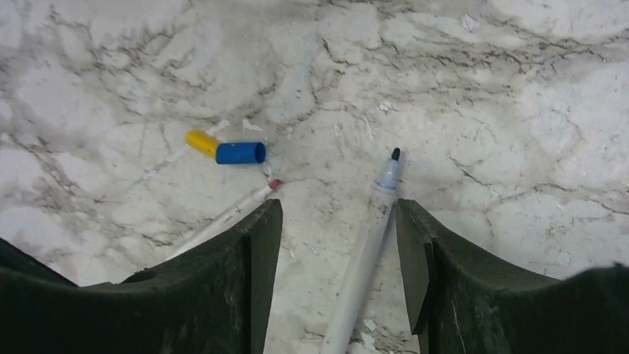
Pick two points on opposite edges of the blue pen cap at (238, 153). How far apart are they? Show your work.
Real size ≈ 3.3 cm
Opposite edges: (215, 153), (265, 153)
Size in the image = 265 - 215 = 50 px
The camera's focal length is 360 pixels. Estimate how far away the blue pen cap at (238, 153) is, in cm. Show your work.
Depth = focal length × real size / size in the image = 360 × 3.3 / 50 = 23.8 cm
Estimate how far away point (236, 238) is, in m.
0.100
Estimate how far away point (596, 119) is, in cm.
18.8
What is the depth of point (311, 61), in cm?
24.1
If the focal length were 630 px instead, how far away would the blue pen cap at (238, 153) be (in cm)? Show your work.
Depth = focal length × real size / size in the image = 630 × 3.3 / 50 = 41.6 cm
